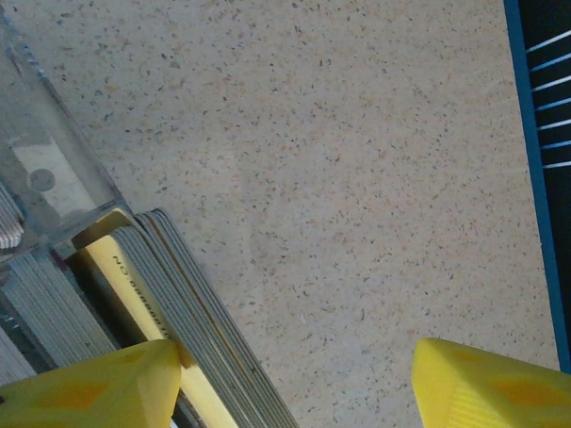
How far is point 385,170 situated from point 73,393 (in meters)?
0.23

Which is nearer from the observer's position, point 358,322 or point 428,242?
point 358,322

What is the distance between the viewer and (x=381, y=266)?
0.26 metres

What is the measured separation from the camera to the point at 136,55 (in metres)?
0.20

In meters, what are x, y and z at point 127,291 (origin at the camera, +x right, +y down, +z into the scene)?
(-0.040, 0.020, 0.094)

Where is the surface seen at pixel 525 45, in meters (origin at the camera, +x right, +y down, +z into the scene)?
(0.228, -0.160, 0.347)

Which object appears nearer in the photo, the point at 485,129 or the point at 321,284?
the point at 321,284

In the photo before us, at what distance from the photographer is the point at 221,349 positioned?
9.7cm

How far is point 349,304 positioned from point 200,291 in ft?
0.55

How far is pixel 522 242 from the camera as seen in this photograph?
322mm

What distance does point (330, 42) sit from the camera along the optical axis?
0.814 ft

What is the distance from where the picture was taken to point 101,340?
3.79 inches

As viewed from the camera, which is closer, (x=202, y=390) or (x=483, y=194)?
(x=202, y=390)

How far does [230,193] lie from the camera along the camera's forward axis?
0.22 metres

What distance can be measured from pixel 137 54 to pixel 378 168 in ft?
0.55

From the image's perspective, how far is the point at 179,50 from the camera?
207 millimetres

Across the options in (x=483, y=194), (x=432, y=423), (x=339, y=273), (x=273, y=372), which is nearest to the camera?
(x=432, y=423)

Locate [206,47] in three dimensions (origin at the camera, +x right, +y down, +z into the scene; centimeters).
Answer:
(-4.5, -9.6, 21.4)

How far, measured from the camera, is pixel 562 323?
0.35 m

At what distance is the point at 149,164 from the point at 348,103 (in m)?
0.14

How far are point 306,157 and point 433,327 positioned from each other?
0.16m

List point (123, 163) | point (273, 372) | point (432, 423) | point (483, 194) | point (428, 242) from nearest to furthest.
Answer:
1. point (432, 423)
2. point (123, 163)
3. point (273, 372)
4. point (428, 242)
5. point (483, 194)

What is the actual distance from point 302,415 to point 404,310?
0.10 m
